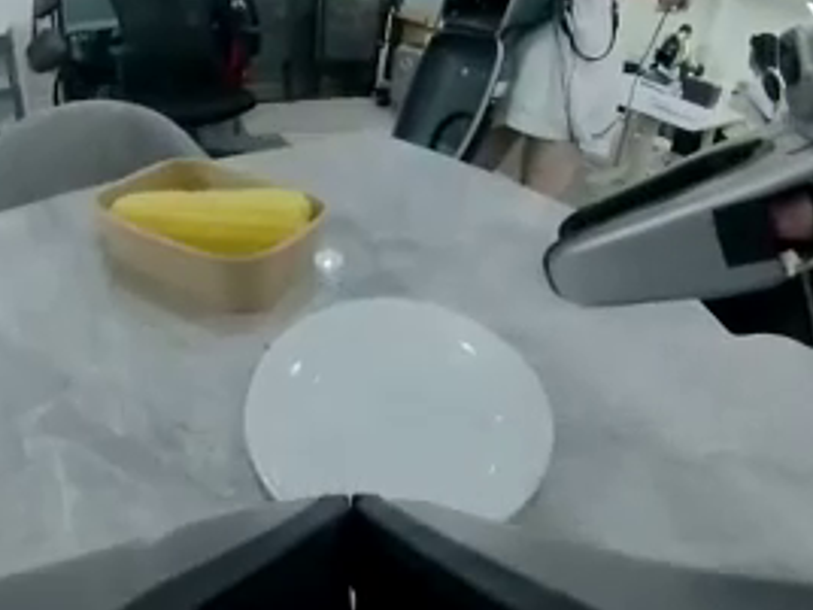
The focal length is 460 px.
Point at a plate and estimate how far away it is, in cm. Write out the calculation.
Location: (401, 405)
Edge pixels: (248, 389), (553, 419)
Span in the image = √((553 - 248)² + (419 - 389)²) = 306 px
Real span ≈ 16.6 cm
Distance from the camera = focal length · real span / span in the image = 460 · 16.6 / 306 = 25.0 cm
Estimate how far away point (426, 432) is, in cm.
23.5
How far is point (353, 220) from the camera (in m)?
0.423
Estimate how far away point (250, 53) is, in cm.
275.2
